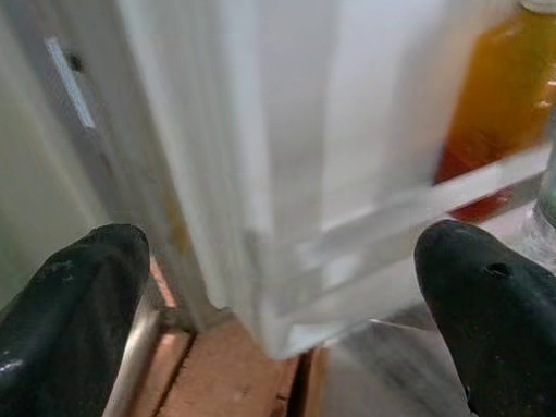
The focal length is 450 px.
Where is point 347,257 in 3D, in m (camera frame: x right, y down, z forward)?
(0.042, 0.030, 0.273)

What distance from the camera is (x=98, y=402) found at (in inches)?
2.85

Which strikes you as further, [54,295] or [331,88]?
[331,88]

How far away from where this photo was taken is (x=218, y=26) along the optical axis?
0.458ft

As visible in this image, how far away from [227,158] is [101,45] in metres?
0.078

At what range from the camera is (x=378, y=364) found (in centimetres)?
62.5

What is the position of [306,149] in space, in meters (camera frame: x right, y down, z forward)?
(0.019, -0.040, 0.306)

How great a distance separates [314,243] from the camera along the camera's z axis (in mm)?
260

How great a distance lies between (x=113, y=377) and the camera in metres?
0.081

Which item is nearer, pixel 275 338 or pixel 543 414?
pixel 543 414

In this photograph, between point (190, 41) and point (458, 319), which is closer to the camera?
point (458, 319)

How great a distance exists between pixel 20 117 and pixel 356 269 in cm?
21.4

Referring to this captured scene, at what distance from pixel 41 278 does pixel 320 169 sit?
0.269 meters

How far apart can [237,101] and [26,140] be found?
0.507 feet

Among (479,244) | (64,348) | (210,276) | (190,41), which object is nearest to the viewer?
(64,348)

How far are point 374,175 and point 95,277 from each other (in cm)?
30.8

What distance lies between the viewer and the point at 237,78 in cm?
15.3

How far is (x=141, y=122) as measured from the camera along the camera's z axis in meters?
0.227

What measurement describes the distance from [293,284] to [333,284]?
34mm

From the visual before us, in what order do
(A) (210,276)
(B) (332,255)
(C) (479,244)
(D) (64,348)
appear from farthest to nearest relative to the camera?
(A) (210,276) → (B) (332,255) → (C) (479,244) → (D) (64,348)

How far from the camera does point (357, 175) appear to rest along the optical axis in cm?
34.8

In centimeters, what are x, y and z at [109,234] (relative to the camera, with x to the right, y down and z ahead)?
(-3.4, 0.5, 8.7)

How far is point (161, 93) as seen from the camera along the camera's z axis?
207 mm
